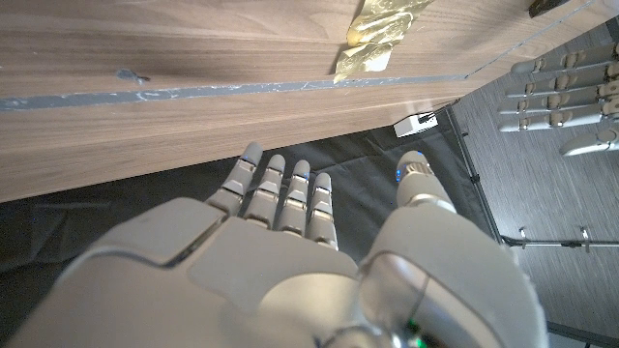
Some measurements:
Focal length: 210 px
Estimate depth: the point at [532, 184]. About 1500 mm
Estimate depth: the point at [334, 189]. About 625 mm
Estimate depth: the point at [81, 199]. About 378 mm
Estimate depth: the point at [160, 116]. About 248 mm
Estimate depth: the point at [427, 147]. About 819 mm
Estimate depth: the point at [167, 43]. About 162 mm
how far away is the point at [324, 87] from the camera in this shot About 311 mm
